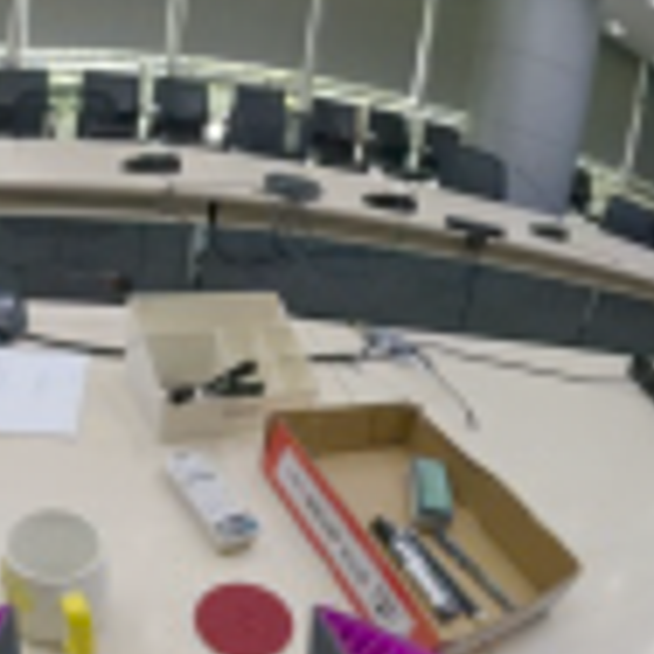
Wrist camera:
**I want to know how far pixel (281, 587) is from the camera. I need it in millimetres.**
545

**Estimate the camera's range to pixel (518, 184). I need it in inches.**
178.3

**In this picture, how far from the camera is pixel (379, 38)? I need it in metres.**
5.825

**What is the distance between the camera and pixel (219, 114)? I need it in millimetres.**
5419

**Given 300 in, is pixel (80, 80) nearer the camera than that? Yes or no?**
yes

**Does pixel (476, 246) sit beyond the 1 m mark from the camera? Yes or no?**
yes

